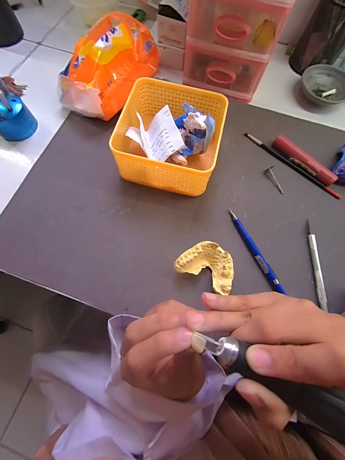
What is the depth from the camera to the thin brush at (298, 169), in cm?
29.7
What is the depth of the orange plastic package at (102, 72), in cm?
30.1
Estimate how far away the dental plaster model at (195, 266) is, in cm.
23.7
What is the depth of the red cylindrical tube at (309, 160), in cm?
29.4
